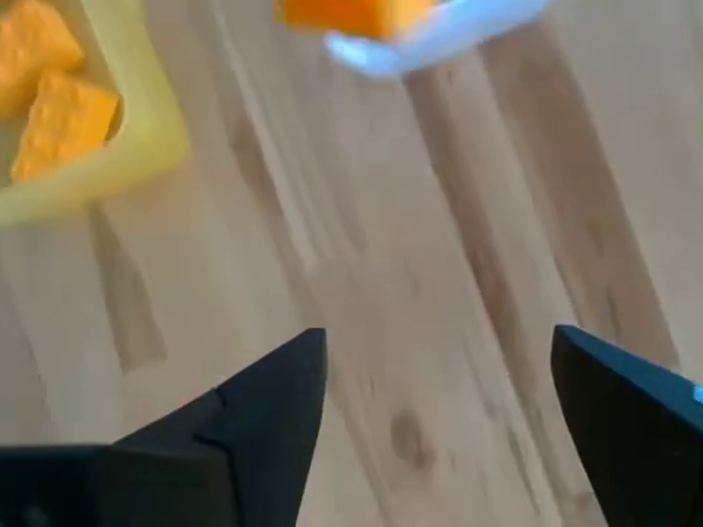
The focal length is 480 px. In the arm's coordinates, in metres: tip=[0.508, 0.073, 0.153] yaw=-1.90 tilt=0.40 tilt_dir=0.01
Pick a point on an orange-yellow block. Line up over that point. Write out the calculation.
Orange-yellow block: at (72, 111)
Going straight down, the gripper lands at: (456, 305)
Error right in the picture ~ -0.202 m
Error up in the picture ~ 0.102 m
Picture right, in the arm's axes = (cos(yaw), sin(yaw)) = (cos(-1.90), sin(-1.90)) = (-0.323, -0.946)
Picture up, in the arm's axes = (-sin(yaw), cos(yaw)) = (0.946, -0.323)
Move = error right * picture right + error up * picture up = -0.202 * (-0.323, -0.946) + 0.102 * (0.946, -0.323) = (0.162, 0.158) m
Target = tip + move = (0.508, 0.073) + (0.162, 0.158) = (0.670, 0.231) m
Length of the move = sqrt(0.162**2 + 0.158**2) = 0.226 m
Lined up before the move (within 0.02 m)? 0.226 >= 0.02, so no
